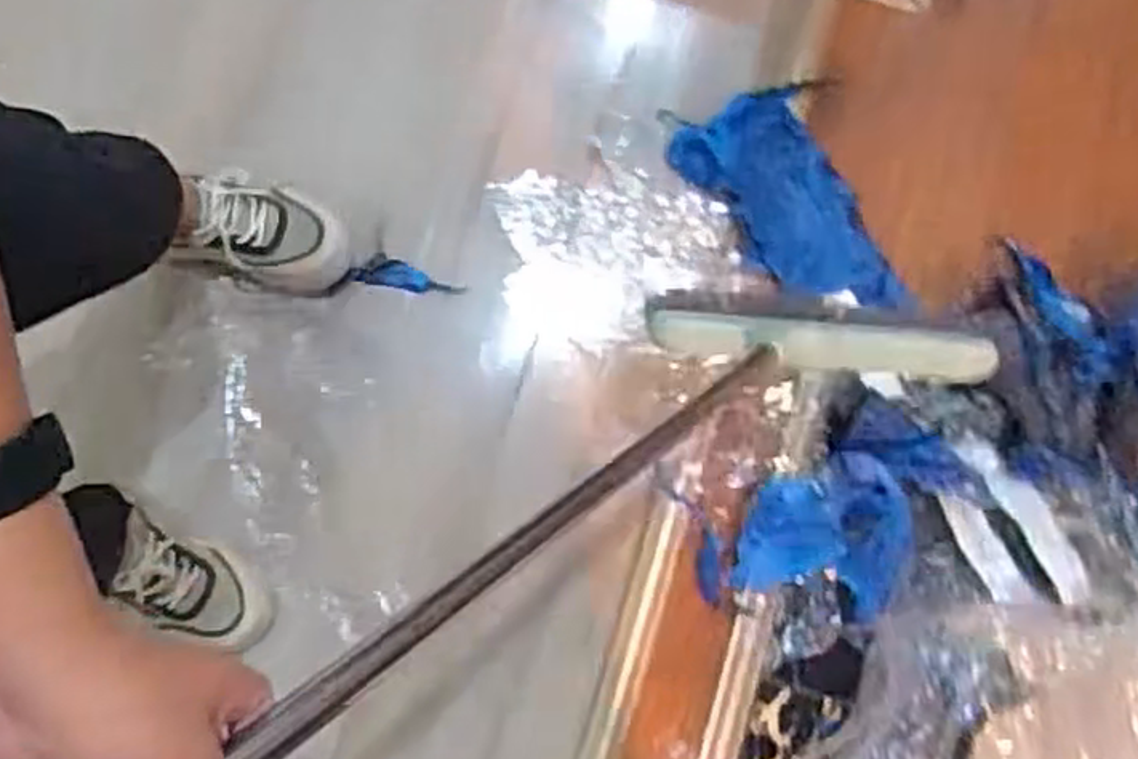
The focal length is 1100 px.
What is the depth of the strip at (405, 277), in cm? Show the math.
Endpoints: (347, 272), (464, 293)
True span ≈ 12.8 cm
Span in the image = √((464 − 347)² + (293 − 272)²) = 119 px
Depth = focal length × true span ÷ span in the image = 1100 × 12.8 ÷ 119 = 118.3 cm
